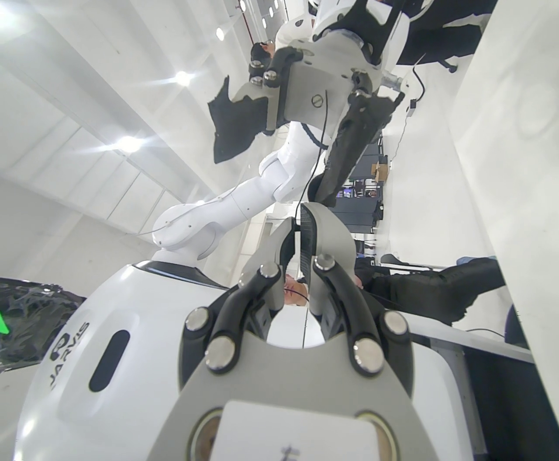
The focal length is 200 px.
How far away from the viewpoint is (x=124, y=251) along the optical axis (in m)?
3.71

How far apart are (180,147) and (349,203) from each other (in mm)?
3883

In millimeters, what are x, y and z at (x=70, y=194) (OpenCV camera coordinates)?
(-3459, -324, 2979)

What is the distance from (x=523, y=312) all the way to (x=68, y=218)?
471.2cm

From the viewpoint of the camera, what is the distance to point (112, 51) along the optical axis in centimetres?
288.5

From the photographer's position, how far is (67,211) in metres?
3.03

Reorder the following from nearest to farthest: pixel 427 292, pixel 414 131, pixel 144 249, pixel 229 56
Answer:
pixel 427 292 < pixel 414 131 < pixel 144 249 < pixel 229 56

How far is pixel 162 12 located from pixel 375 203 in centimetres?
534.1

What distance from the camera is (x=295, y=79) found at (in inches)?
5.34

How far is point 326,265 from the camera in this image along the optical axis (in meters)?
0.08

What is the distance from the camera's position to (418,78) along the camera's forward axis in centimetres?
252.5

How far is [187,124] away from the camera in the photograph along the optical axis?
4048mm

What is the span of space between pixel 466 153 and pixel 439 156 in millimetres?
2067

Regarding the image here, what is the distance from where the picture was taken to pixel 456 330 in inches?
14.41

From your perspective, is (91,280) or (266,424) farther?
(91,280)

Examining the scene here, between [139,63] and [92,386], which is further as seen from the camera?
[139,63]

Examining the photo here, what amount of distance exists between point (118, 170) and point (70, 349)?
4293 mm

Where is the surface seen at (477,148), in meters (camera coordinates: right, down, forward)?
(0.233, -0.086, 0.251)

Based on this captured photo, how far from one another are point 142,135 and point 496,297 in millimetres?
4969

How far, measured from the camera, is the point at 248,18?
15.716 feet

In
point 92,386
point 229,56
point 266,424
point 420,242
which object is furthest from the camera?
point 229,56

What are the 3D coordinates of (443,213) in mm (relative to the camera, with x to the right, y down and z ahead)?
(1367, -18, 1798)

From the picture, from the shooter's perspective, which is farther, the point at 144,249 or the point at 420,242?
the point at 144,249
